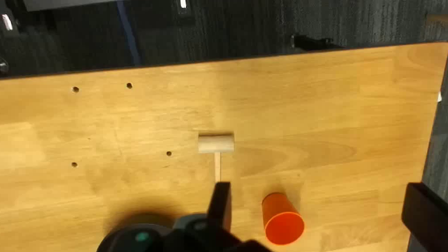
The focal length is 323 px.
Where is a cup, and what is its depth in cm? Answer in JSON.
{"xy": [284, 224], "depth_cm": 62.2}
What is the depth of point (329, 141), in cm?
61.7
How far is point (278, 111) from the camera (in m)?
0.573
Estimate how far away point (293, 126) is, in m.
0.590
